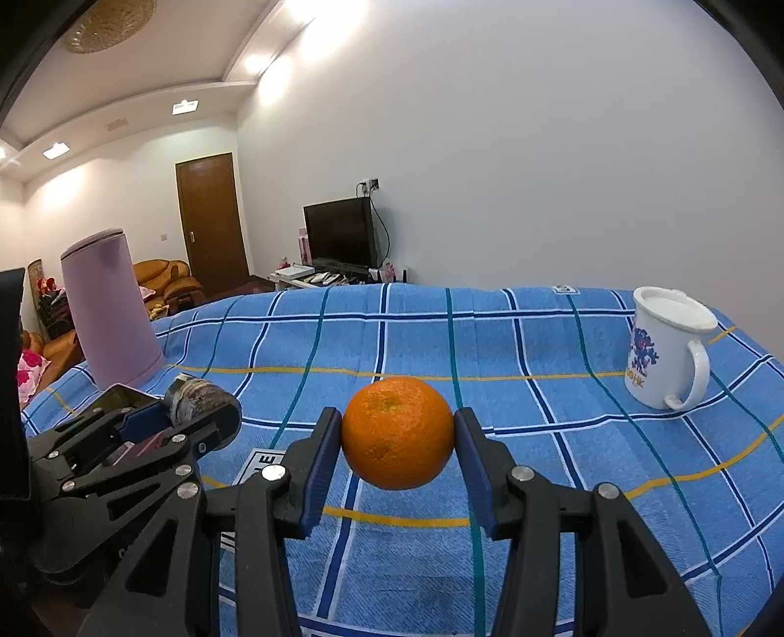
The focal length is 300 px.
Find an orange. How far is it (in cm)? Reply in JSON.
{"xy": [398, 428], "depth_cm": 10.2}
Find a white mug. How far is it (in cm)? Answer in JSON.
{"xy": [654, 334], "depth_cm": 19.2}
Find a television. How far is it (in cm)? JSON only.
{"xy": [341, 237], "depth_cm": 191.5}
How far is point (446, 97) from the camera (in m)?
1.13
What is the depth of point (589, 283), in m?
1.02
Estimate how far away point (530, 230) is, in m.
1.14
